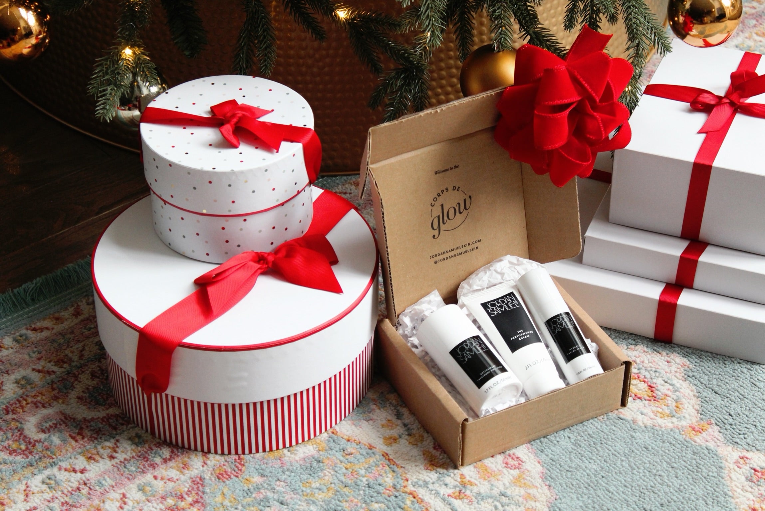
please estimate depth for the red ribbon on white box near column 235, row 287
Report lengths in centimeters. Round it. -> 119
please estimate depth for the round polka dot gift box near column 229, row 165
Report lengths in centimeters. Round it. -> 117
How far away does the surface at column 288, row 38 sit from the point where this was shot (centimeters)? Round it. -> 150
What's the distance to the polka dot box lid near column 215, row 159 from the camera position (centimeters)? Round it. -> 118
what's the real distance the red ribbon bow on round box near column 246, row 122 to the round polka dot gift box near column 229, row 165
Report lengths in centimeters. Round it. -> 6
